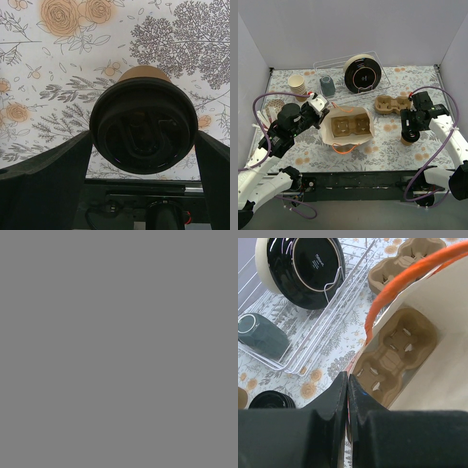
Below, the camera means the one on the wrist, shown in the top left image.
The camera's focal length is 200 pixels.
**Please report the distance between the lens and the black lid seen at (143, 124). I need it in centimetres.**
15.0 centimetres.

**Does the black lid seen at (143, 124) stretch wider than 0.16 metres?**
No

